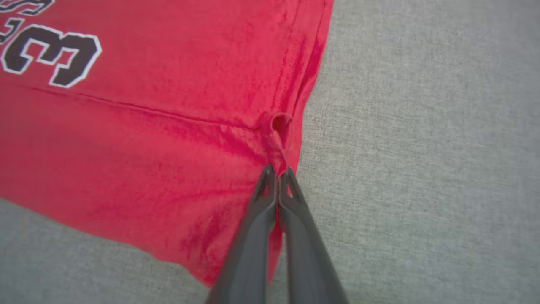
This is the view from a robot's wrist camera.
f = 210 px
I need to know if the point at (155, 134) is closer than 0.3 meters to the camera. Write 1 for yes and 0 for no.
1
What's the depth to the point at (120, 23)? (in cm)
Maybe 14.4 centimeters.
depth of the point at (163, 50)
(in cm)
Somewhere near 13.5 centimeters.
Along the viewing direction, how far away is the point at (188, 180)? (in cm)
Maybe 11.3 centimeters.
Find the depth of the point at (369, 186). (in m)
Somewhere near 0.110 meters.
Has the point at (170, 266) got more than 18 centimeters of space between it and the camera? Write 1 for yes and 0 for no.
0
